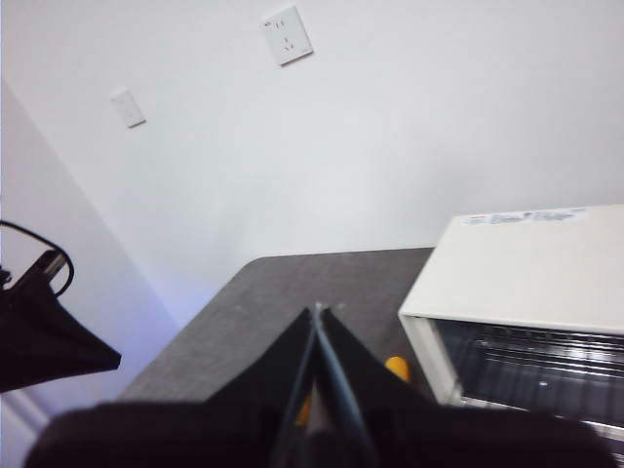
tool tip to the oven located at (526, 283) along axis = 11.7in.
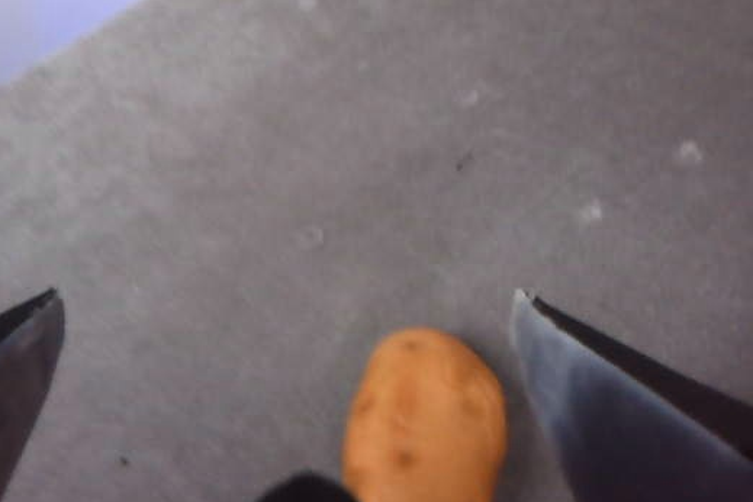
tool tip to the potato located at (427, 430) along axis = 3.2in.
